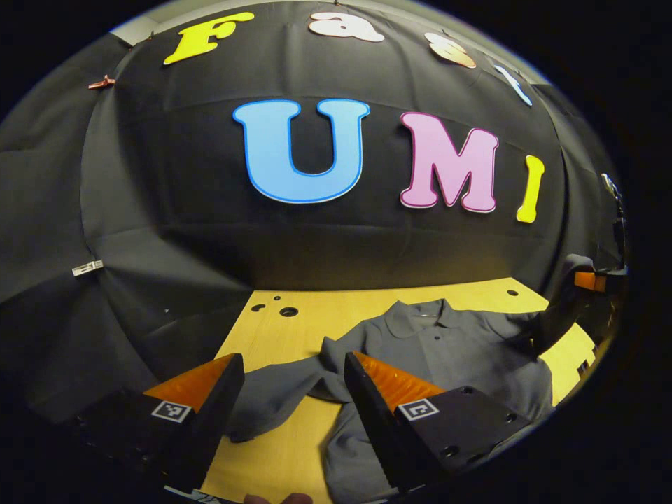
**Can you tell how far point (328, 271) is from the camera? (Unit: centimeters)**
approx. 66.8 cm

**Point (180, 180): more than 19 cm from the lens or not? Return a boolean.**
true

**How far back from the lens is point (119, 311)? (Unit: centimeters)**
approx. 36.9 cm

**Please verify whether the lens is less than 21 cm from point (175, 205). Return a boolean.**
false

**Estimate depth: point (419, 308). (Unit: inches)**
approx. 23.6 in

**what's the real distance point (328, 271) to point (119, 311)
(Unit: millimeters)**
approx. 638 mm

